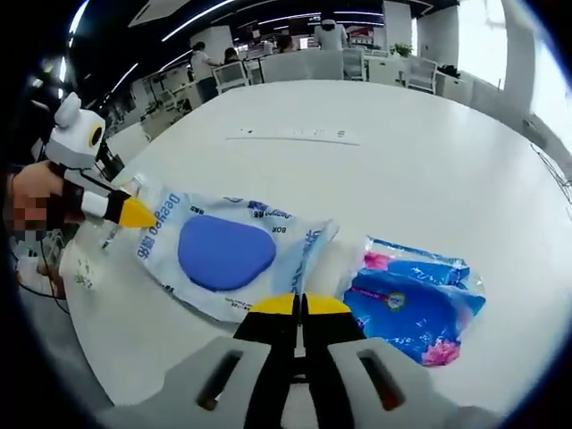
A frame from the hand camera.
How far is the surface at 436,300 from me, looking through this camera? Reply in plain English.
108 mm or so.
Can you tell how far the table at pixel 430,152 is from the camera? Reply in plain English.
Maybe 268 mm.
Distance of the surface at 174,317 from the lens? Reply in plain English.
The depth is 144 mm.
How far into the scene is the surface at 246,181, counting from the camera? Reply in plain English.
I'd say 268 mm.
distance camera the surface at 441,312
Reply in plain English.
Depth: 102 mm.
Work out which of the surface at 230,267 and the surface at 430,81 is closer to the camera. Reply in plain English.
The surface at 230,267, it seems.
